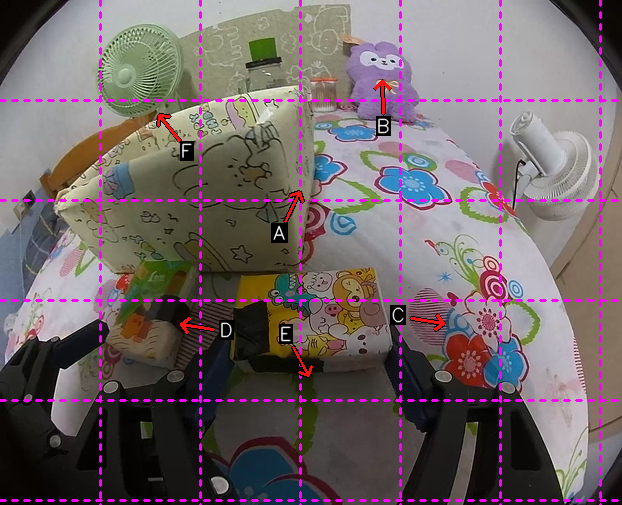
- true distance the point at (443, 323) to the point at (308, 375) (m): 0.084
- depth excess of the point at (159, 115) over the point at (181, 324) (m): 0.370
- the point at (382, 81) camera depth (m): 0.334
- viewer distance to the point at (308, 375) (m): 0.116
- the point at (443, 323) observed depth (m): 0.124
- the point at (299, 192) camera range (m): 0.142
